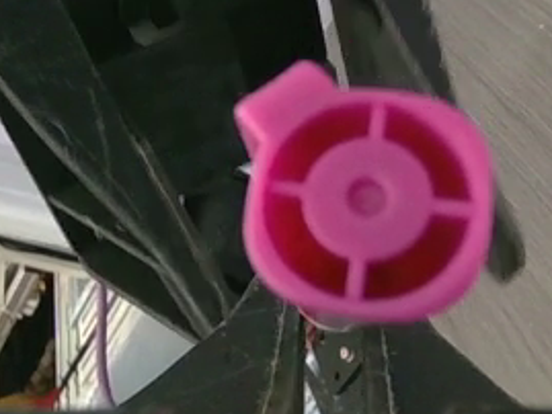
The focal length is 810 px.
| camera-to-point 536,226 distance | 47.8 cm |
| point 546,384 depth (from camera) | 43.9 cm |
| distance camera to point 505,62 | 54.3 cm |
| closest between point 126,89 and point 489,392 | point 489,392 |
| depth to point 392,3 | 18.9 cm |
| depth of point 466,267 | 6.6 cm |
